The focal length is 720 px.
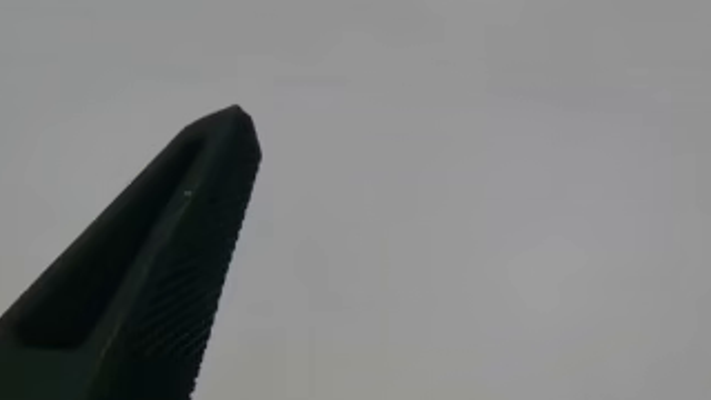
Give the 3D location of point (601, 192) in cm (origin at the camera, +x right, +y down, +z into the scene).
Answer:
(10.5, -0.3, 29.7)

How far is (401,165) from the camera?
31.0 cm

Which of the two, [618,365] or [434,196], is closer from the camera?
[618,365]

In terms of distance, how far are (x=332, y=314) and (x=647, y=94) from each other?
0.195 m

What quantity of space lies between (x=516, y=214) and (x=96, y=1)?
24.4cm

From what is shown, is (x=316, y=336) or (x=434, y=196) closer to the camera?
(x=316, y=336)

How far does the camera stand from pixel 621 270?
27.0cm

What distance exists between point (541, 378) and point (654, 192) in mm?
107

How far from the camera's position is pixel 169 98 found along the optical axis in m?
0.339

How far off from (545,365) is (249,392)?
0.098m

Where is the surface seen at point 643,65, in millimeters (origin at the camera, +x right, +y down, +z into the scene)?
(150, -70, 355)

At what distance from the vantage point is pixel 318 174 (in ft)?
1.005

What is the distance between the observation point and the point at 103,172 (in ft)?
1.012

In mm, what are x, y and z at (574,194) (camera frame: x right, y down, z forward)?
(93, -2, 296)

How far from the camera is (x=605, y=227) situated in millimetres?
285

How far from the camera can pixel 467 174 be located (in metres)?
0.305

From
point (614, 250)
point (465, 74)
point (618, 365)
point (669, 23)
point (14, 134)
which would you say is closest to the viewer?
point (618, 365)

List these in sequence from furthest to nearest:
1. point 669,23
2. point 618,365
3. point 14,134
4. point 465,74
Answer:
point 669,23 → point 465,74 → point 14,134 → point 618,365

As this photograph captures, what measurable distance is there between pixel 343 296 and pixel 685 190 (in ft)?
0.509

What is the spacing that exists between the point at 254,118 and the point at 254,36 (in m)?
0.062

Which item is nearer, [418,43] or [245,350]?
[245,350]

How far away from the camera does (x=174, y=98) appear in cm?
33.9

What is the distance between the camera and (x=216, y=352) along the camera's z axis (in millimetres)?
253
